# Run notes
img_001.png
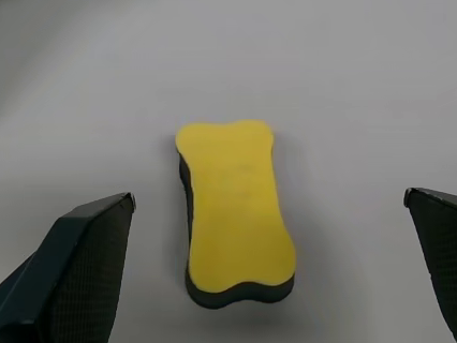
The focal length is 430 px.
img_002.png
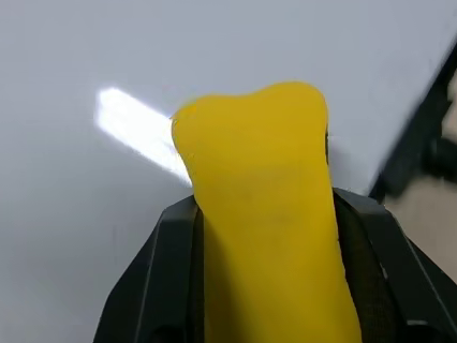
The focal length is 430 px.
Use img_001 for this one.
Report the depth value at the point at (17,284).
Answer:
The distance between the lens and the point at (17,284) is 6.2 centimetres.
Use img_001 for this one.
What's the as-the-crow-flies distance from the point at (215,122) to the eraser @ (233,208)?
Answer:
The estimated distance from the eraser @ (233,208) to the point at (215,122) is 5.6 centimetres.
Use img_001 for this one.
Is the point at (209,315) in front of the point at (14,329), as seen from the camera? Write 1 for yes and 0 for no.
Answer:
0
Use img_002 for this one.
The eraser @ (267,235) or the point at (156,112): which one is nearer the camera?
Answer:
Out of the eraser @ (267,235) and the point at (156,112), closest to the camera is the eraser @ (267,235).
